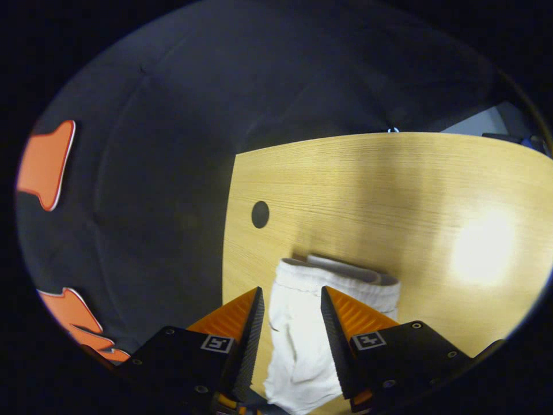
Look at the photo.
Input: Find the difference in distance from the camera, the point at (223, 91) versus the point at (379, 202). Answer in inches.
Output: around 6.0 in
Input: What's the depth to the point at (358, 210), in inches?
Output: around 9.3 in
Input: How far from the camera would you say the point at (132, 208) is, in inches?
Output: around 11.1 in
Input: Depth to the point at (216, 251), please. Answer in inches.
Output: around 19.0 in
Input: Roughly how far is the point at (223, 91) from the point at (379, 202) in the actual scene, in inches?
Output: around 17.6 in
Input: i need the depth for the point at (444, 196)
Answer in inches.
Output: around 5.7 in
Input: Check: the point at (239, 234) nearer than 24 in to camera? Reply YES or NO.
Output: YES
